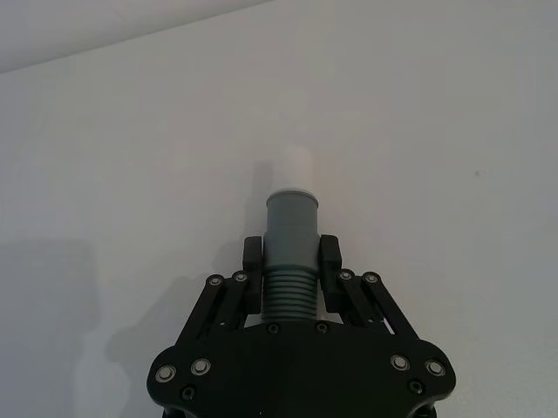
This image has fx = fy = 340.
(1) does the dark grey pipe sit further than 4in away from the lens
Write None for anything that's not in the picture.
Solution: yes
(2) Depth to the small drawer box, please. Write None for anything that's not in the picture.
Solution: None
